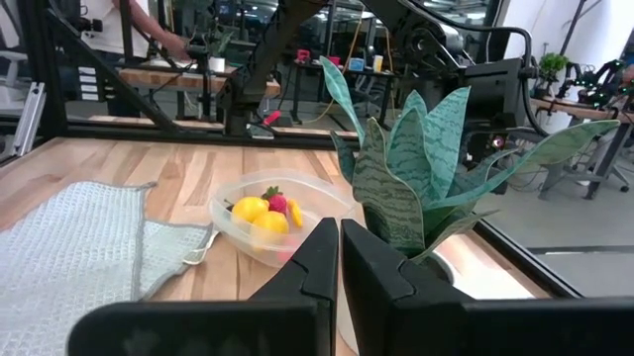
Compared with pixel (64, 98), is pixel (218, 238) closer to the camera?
Yes.
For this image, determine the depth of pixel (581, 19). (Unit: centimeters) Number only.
373.7
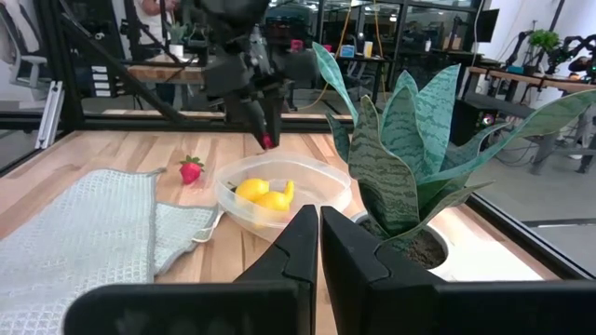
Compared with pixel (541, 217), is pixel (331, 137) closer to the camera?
Yes.
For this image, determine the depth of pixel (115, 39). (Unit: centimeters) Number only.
173.2
